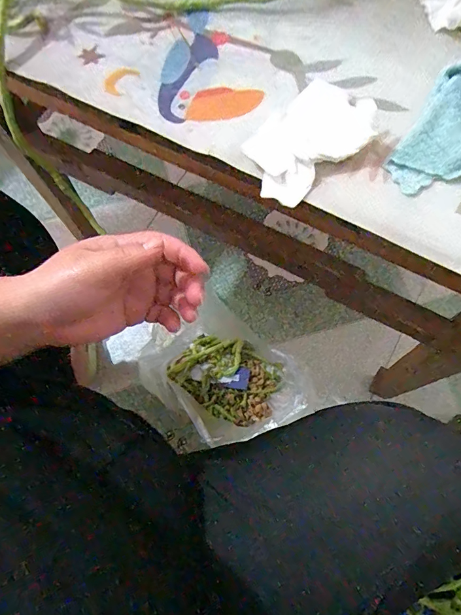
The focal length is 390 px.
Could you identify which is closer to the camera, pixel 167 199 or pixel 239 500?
pixel 239 500

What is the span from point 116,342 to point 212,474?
46.4 centimetres

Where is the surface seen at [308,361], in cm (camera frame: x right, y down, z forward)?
(16.0, 11.7, 77.7)

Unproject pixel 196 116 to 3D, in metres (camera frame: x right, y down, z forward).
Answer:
(-0.027, -0.155, 0.345)

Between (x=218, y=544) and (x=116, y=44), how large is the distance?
0.462 metres

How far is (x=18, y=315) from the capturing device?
0.265m

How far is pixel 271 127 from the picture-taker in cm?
32.2

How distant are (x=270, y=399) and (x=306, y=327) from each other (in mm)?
172

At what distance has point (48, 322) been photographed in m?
0.269

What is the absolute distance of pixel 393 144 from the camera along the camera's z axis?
32.2 centimetres

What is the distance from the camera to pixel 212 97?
34.9cm

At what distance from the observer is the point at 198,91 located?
352 mm

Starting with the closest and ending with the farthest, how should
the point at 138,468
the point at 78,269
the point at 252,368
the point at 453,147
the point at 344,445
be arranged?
the point at 78,269 < the point at 453,147 < the point at 138,468 < the point at 344,445 < the point at 252,368

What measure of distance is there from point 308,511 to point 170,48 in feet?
1.491

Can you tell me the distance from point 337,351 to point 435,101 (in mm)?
533

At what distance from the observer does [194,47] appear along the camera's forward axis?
14.54 inches

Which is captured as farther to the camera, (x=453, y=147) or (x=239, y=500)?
(x=239, y=500)

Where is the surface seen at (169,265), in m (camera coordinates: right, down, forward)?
(-0.043, -0.027, 0.289)

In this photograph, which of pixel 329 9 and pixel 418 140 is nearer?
pixel 418 140

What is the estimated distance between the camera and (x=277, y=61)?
359 mm

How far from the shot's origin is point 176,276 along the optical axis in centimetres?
29.9

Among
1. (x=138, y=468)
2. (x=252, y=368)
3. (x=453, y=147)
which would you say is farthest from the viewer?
(x=252, y=368)

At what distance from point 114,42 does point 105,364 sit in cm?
52.8
